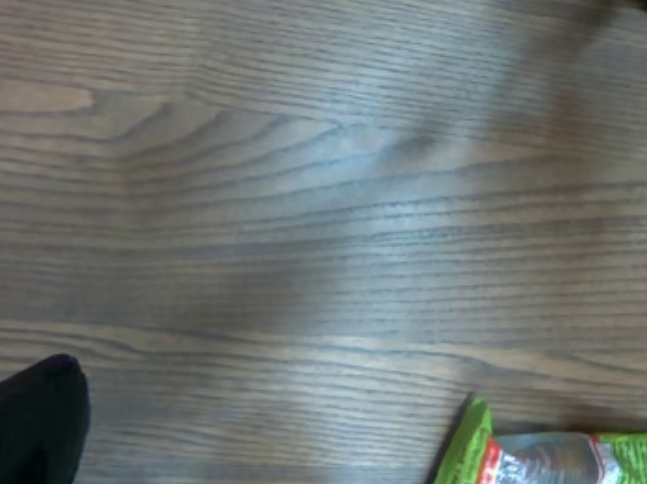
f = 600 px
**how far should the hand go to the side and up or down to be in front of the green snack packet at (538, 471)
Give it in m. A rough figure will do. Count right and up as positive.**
(+0.09, -0.25)

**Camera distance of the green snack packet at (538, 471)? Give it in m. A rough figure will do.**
0.36

